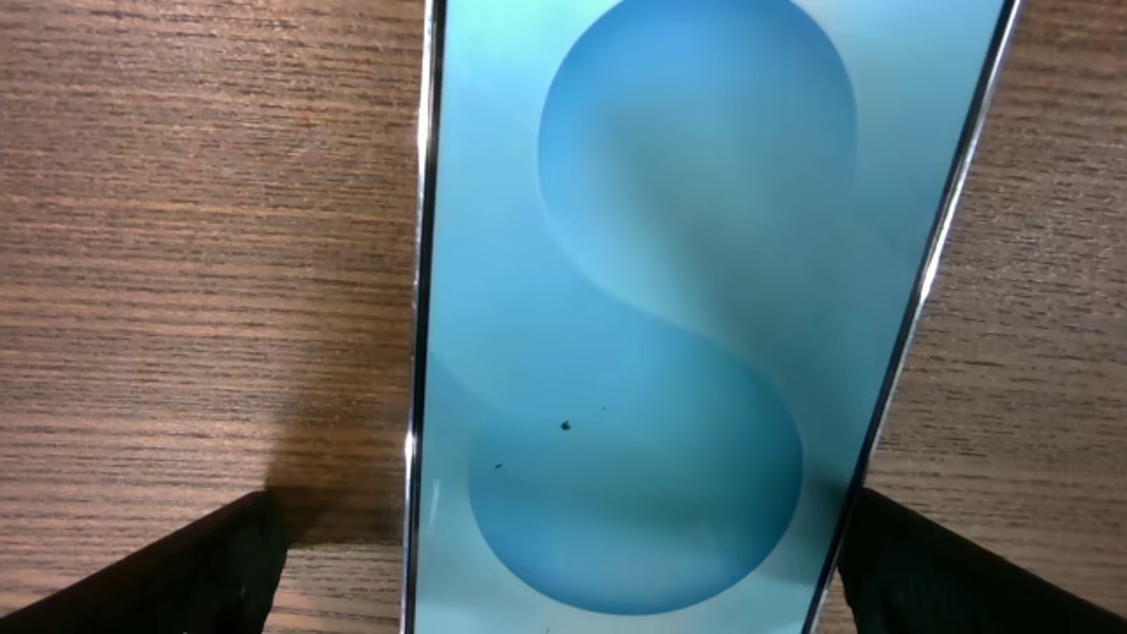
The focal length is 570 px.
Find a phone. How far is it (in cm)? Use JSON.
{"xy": [694, 161], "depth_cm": 7.5}
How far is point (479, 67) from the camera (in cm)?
7.3
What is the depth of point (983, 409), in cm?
9.4
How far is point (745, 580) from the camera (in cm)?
9.7
